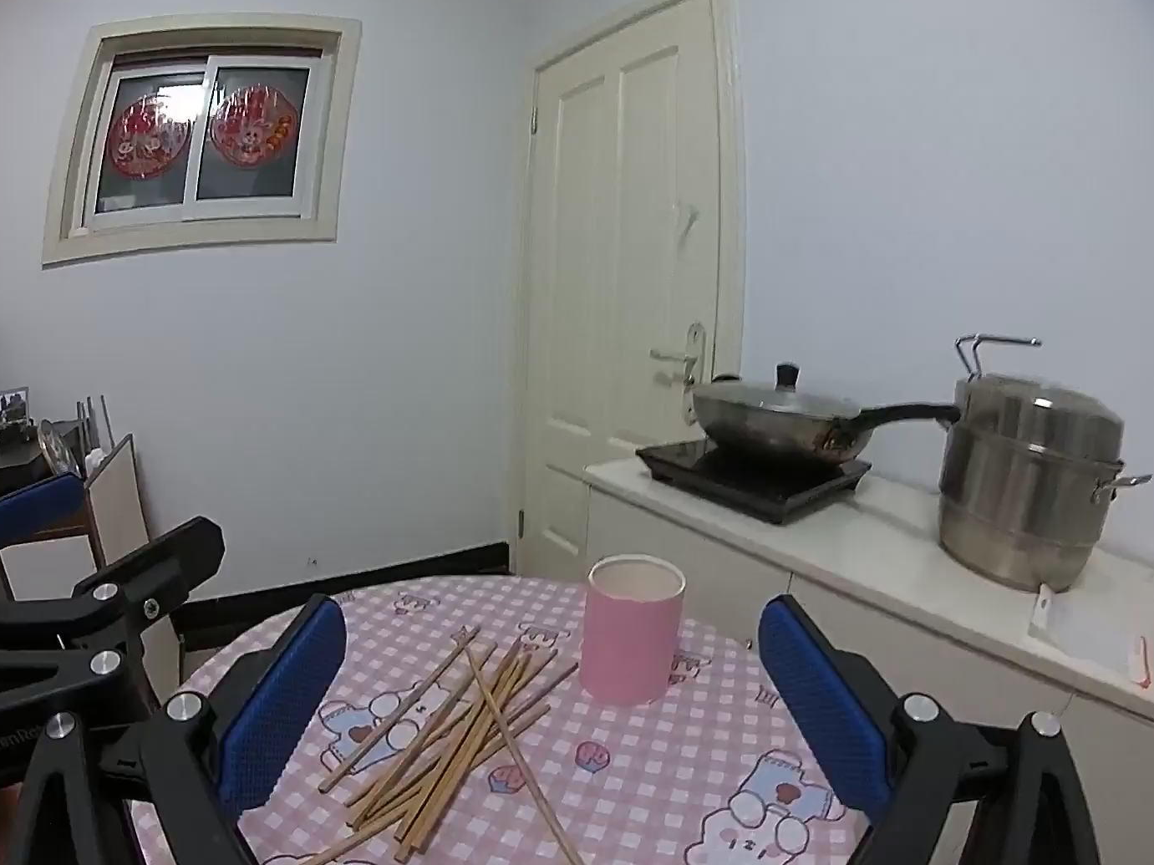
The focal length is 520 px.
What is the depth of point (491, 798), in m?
0.298
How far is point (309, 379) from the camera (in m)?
1.542
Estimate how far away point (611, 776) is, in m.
0.321
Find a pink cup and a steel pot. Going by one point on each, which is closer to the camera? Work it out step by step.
Pink cup: pixel (632, 608), depth ≈ 37.4 cm
Steel pot: pixel (762, 419), depth ≈ 68.7 cm
Comparison: 37.4 < 68.7
Closer to the camera: pink cup
